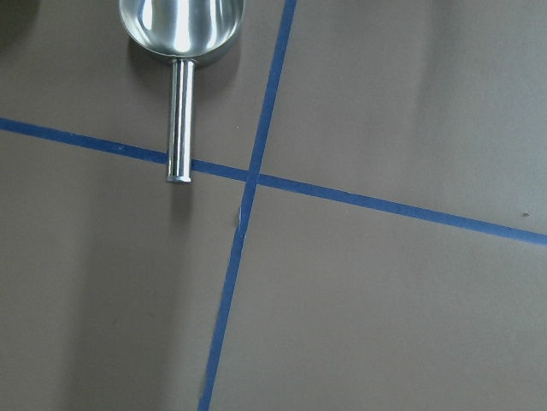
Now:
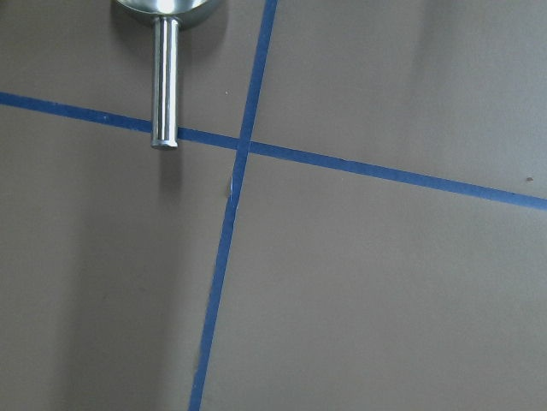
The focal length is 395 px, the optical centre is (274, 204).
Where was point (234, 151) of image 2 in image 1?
[243, 183]
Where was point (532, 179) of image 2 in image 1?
[528, 214]
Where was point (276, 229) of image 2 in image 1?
[282, 259]
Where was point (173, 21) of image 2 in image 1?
[190, 63]
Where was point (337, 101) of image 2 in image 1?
[342, 137]
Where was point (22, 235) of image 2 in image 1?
[36, 260]
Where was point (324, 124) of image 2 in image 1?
[330, 159]
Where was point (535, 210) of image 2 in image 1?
[531, 244]
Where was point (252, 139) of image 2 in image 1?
[261, 171]
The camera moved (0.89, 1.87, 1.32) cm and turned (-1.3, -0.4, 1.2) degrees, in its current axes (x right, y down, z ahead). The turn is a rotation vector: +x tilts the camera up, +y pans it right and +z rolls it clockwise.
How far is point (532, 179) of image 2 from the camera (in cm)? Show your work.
In image 1: (528, 214)
Lens distortion: small
Corrected for the turn = (528, 214) rotated by (1.3, 0.4, -1.2) degrees = (532, 200)
Parallax in y = 200 - 179 = 21 px
Pixels from centre = 200 - 204 = -4 px
Depth = (focal length * move down - pixels from centre * move ahead) / parallax = (395 * 1.87 - (-4) * 1.32) / 21 = (738.65 - (-5.28)) / 21 = 743.93 / 21 = 35.4 cm
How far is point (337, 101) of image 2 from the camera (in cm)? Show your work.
In image 1: (342, 137)
Lens distortion: small
Corrected for the turn = (342, 137) rotated by (1.3, 0.4, -1.2) degrees = (344, 126)
Parallax in y = 126 - 101 = 25 px
Pixels from centre = 126 - 204 = -78 px
Depth = (focal length * move down - pixels from centre * move ahead) / parallax = (395 * 1.87 - (-78) * 1.32) / 25 = (738.65 - (-102.96)) / 25 = 841.61 / 25 = 33.7 cm
